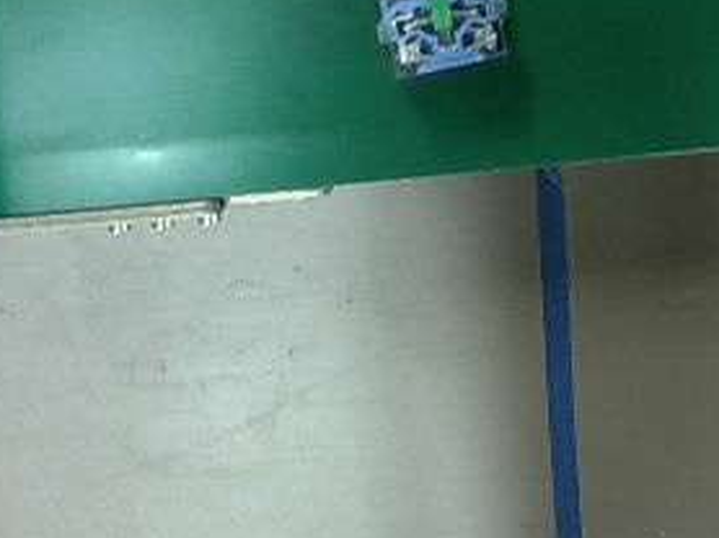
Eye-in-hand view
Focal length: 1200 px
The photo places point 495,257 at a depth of 45 centimeters.
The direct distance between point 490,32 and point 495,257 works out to 13 centimeters.
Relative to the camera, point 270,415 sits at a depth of 47 centimeters.
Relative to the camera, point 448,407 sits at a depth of 47 centimeters.
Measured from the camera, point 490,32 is 34 centimeters away.
